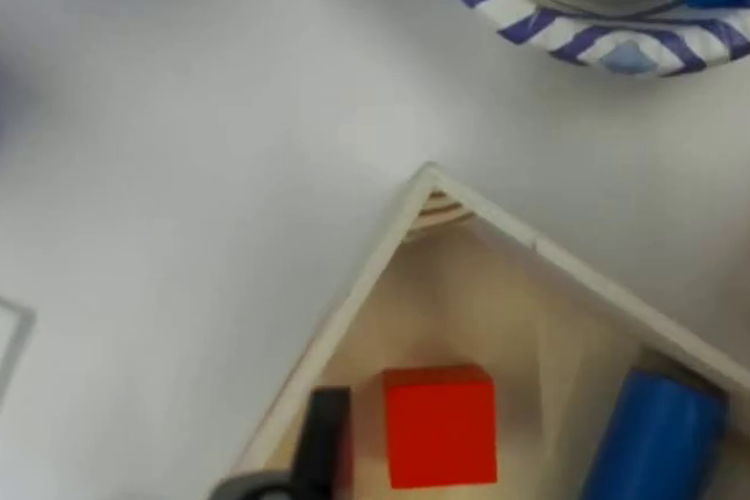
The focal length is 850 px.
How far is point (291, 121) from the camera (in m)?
0.253
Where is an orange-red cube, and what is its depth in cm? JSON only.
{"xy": [439, 429], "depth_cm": 23.7}
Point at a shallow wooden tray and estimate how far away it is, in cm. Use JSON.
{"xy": [366, 280], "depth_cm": 19.8}
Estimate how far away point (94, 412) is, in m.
0.255
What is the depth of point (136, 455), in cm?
25.7
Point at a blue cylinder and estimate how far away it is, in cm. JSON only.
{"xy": [643, 477], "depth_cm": 24.5}
